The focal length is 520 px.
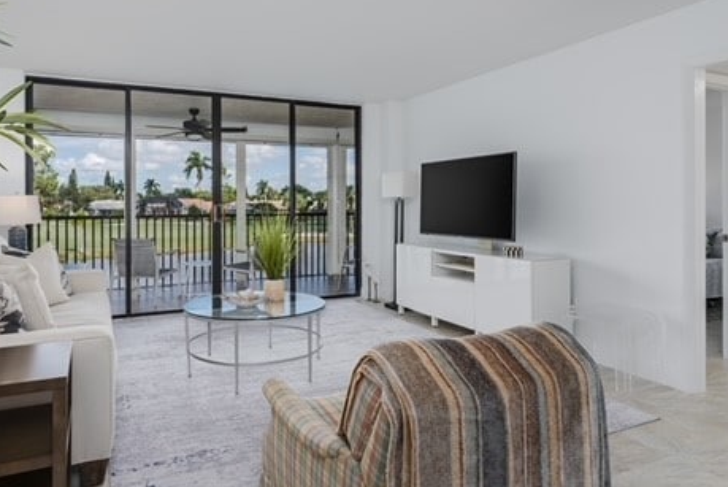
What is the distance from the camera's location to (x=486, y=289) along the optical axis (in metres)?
4.34

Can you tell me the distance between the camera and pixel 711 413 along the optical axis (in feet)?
10.2

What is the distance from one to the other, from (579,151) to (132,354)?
3.71 meters

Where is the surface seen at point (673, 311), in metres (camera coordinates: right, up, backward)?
(1.92, -0.42, -3.45)

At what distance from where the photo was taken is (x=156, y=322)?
16.2ft

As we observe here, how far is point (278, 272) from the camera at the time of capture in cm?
359

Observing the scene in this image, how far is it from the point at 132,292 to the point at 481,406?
5035 mm

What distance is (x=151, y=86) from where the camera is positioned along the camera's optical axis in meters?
5.08

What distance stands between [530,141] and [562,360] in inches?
134

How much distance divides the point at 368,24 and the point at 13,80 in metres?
3.28

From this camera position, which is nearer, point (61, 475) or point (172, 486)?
point (61, 475)

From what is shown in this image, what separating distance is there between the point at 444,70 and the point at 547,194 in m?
1.48

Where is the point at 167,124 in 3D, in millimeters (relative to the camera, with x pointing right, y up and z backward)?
(-2102, 1270, -5422)

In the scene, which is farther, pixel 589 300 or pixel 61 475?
pixel 589 300

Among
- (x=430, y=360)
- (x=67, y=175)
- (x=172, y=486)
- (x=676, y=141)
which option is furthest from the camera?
(x=67, y=175)

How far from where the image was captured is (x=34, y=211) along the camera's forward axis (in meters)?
4.22

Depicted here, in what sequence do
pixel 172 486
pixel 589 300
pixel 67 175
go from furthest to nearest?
1. pixel 67 175
2. pixel 589 300
3. pixel 172 486

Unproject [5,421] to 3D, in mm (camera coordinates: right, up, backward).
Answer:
(-1284, -636, -1803)

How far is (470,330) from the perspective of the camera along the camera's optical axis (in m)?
4.71

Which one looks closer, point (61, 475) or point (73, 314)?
point (61, 475)

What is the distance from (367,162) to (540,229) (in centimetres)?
253

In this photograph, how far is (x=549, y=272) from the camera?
3978 millimetres

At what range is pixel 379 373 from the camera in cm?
122
